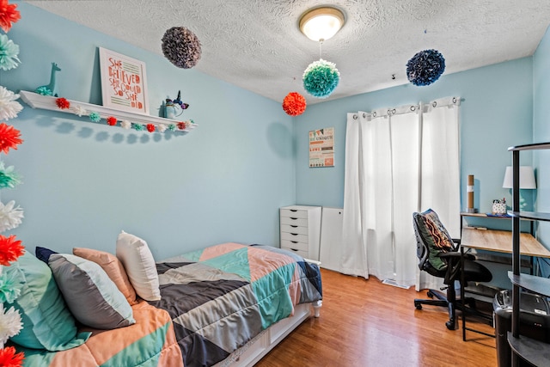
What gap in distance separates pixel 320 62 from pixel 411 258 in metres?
2.60

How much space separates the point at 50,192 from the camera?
1856 millimetres

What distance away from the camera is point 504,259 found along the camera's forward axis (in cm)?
265

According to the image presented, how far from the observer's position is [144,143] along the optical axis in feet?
7.86

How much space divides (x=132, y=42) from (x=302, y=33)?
59.4 inches

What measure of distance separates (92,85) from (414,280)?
12.9 ft

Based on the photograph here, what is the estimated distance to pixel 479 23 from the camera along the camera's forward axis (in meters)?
1.99

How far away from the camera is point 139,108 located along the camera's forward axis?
91.0 inches

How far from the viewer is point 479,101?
9.14 ft

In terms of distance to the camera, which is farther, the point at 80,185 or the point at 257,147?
the point at 257,147

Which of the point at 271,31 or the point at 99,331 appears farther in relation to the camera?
the point at 271,31

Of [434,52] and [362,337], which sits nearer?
[434,52]

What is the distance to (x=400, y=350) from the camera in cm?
201

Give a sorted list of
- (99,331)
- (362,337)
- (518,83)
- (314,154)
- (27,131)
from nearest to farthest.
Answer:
1. (99,331)
2. (27,131)
3. (362,337)
4. (518,83)
5. (314,154)

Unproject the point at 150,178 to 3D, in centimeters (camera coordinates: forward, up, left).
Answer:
(244, 5, 120)

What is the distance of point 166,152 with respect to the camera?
8.39ft

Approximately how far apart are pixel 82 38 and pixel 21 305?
197 centimetres

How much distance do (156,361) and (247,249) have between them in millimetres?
1422

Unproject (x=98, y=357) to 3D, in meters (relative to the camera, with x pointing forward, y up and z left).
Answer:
(1.14, -0.78, 0.80)

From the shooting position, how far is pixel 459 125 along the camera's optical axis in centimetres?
287

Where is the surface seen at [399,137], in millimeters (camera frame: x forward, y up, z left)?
(3236, 593, -1586)

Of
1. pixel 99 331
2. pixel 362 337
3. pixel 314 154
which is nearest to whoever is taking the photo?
pixel 99 331

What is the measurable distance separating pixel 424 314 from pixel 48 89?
374 cm
